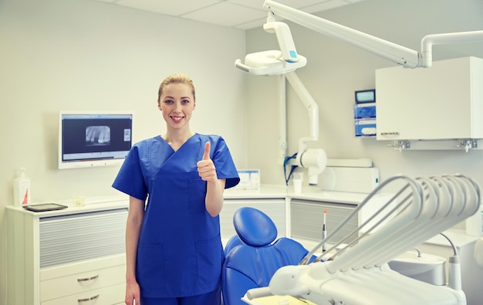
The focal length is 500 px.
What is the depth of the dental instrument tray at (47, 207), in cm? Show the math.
Opposite edges: (26, 209), (66, 205)
True size ≈ 23.7 cm
Apparent size = sqrt((66 - 26)^2 + (209 - 205)^2) = 40 px
Distance from the camera = focal length * true size / apparent size = 500 * 23.7 / 40 = 296.2 cm
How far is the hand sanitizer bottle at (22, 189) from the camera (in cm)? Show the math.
Opposite edges: (21, 167), (21, 206)
True size ≈ 23.7 cm
Apparent size = 206 - 167 = 39 px
Distance from the camera = focal length * true size / apparent size = 500 * 23.7 / 39 = 303.8 cm
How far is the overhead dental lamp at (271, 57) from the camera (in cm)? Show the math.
Opposite edges: (234, 62), (307, 62)
True size ≈ 26.3 cm
Apparent size = 307 - 234 = 73 px
Distance from the camera = focal length * true size / apparent size = 500 * 26.3 / 73 = 180.1 cm
